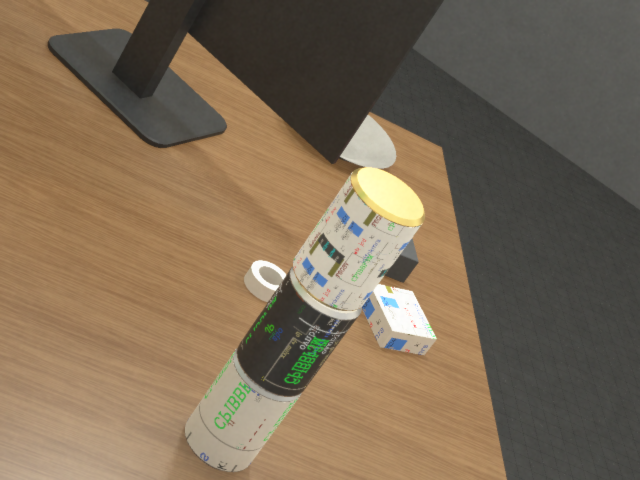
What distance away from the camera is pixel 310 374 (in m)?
1.198

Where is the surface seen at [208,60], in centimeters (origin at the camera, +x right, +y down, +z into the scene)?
(-16.1, -25.9, 190.9)

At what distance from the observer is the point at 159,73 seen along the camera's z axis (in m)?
1.692

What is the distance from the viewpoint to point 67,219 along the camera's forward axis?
1.439 meters

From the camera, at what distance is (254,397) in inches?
47.50

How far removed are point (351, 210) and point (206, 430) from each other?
0.278 meters

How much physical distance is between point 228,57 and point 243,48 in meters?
0.026

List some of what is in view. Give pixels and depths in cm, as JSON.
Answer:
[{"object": "can", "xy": [291, 339], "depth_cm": 116.7}]

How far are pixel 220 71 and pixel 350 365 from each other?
0.579m

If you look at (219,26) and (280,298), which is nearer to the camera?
(280,298)

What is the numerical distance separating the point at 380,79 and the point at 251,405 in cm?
49.5

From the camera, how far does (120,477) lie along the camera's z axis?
1.186 m

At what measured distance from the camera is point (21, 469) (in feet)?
3.715

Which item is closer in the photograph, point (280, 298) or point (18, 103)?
point (280, 298)

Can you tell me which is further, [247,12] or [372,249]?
[247,12]

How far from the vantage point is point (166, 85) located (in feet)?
5.789

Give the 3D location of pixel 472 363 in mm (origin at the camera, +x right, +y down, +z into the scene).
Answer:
(190, 154, 1651)

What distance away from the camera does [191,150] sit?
1.690 metres
